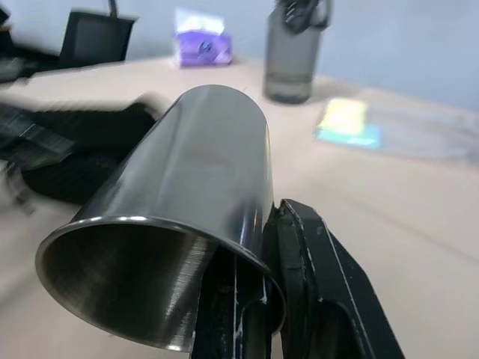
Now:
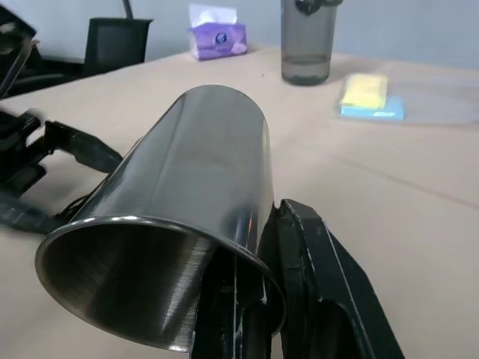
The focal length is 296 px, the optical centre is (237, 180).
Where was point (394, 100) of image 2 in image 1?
[372, 128]
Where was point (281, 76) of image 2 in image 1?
[262, 92]
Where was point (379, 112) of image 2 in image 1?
[358, 138]
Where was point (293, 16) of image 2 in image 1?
[279, 34]
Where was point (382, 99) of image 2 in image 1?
[361, 125]
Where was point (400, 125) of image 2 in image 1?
[377, 153]
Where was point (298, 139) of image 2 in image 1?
[276, 158]
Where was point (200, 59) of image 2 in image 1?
[182, 65]
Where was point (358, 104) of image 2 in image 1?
[338, 128]
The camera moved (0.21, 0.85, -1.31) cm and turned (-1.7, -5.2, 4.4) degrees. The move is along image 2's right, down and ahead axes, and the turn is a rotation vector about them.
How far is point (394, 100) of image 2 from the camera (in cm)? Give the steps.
In image 1: (372, 128)
Lens distortion: small
Corrected for the turn = (372, 128) rotated by (1.7, 5.2, -4.4) degrees = (402, 104)
Parallax in x = 402 - 394 = 8 px, too small to triangulate
Estimated depth ≈ 38.2 cm
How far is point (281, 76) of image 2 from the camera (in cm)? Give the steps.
In image 1: (262, 92)
Lens distortion: small
Corrected for the turn = (262, 92) rotated by (1.7, 5.2, -4.4) degrees = (282, 79)
Parallax in y = 79 - 76 = 3 px, too small to triangulate
Estimated depth ≈ 53.7 cm
